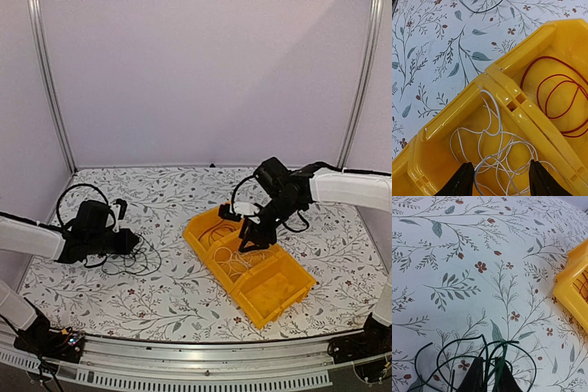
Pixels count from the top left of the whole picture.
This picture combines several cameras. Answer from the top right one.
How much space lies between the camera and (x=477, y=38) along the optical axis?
20.8 cm

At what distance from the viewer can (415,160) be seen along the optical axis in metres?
0.121

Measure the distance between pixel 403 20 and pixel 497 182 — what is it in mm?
366

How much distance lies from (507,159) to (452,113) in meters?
0.096

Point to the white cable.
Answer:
[498, 155]

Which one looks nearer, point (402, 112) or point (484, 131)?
point (484, 131)

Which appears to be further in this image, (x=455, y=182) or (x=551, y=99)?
(x=551, y=99)

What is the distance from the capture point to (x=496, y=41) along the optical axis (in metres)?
0.204

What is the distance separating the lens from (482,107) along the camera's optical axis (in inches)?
7.39

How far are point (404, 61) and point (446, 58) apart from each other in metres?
0.092

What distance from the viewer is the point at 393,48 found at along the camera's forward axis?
23.1cm

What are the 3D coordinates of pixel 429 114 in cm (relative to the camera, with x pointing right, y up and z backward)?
(-9.5, -2.5, -20.2)

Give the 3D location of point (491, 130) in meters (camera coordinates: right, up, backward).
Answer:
(0.002, -0.044, -0.183)

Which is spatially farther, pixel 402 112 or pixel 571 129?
pixel 402 112

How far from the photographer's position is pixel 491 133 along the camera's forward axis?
0.600ft

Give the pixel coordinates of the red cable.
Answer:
(563, 80)

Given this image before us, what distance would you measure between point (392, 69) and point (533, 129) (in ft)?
0.873

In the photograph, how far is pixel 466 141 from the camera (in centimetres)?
18.6

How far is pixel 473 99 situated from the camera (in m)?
0.151
